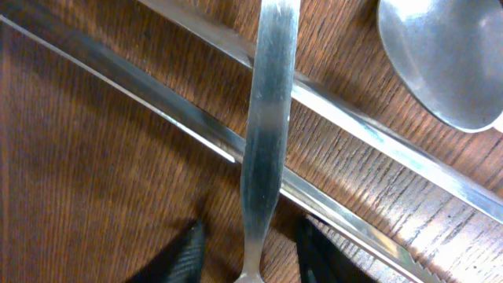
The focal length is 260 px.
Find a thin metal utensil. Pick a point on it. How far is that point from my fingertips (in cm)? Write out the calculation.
Where the fingertips would meet: pixel (249, 232), depth ≈ 9.5 cm
Thin metal utensil: pixel (278, 23), depth ≈ 6.6 cm
Ahead = object depth − fingertip depth = 6.6 − 9.5 = -2.9 cm
Right of the fingertips ≈ 0.8 cm
Down from the fingertips ≈ -6.5 cm
Distance = √(ahead² + right² + down²) = √((-2.9)² + 0.8² + (-6.5)²) = 7.2 cm
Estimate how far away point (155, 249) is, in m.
0.105
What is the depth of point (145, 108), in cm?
8.2
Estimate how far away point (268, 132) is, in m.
0.070
